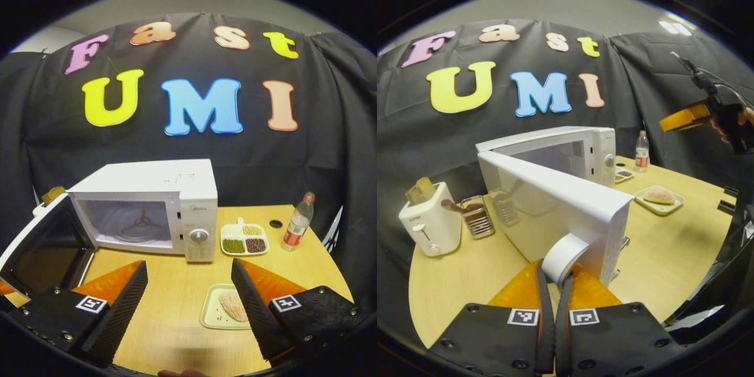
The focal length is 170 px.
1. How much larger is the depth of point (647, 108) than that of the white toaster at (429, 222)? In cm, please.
That's about 71 centimeters.
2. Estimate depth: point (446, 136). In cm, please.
Approximately 56 centimeters.
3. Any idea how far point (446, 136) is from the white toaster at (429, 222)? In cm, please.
Close to 46 centimeters.
